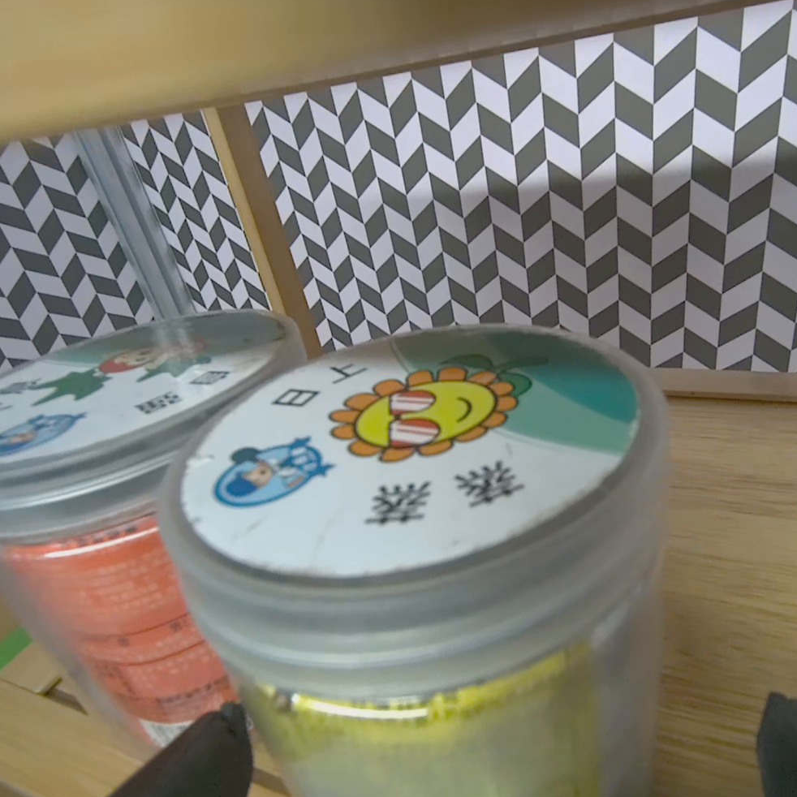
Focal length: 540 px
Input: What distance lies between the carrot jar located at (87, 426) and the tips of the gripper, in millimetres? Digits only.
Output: 94
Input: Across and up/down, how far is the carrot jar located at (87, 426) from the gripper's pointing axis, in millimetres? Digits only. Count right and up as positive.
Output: (-79, 37)
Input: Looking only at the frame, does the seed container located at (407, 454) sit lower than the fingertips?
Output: no
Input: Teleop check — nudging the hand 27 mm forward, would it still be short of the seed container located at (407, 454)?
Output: no
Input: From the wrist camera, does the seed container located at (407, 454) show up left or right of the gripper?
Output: left
